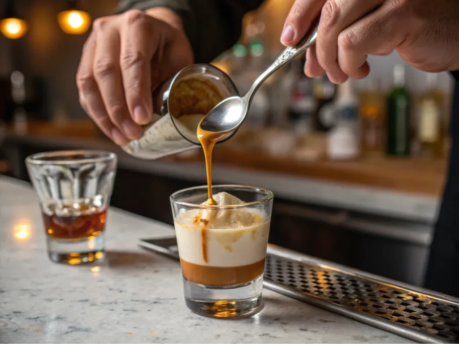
The distance of the bottle on shelf seen at (399, 116) from the clear glass bottle seen at (431, 120) is about 0.11 meters.
Of the surface at (248, 282) and the clear glass bottle seen at (431, 120), the one farther from the camera is the clear glass bottle seen at (431, 120).
The estimated distance from the surface at (236, 225) to the surface at (248, 282) is 0.08 meters.
The distance from the camera to the bottle on shelf seen at (399, 116) exceeds that to the surface at (79, 270) by 1.35 meters.
The estimated depth of the surface at (236, 225) from the camera is 1.15 meters.
